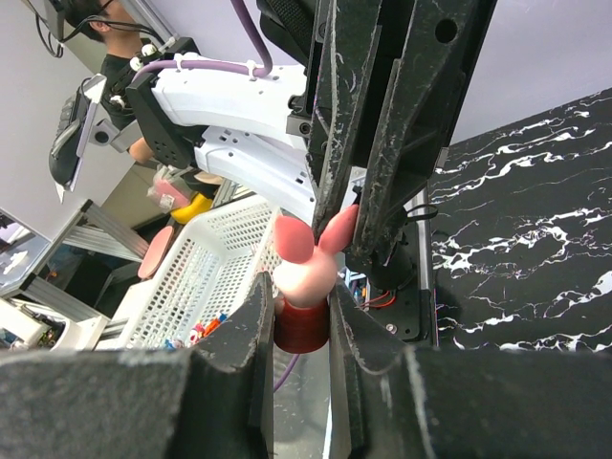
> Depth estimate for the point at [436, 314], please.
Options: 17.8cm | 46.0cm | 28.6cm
46.0cm
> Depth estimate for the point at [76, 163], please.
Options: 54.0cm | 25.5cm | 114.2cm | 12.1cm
54.0cm
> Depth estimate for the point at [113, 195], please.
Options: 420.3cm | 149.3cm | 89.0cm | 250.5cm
250.5cm
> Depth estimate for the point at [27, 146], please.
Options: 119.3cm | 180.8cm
180.8cm
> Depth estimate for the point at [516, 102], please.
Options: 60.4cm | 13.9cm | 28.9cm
60.4cm
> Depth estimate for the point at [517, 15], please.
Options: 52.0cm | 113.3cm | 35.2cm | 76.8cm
52.0cm
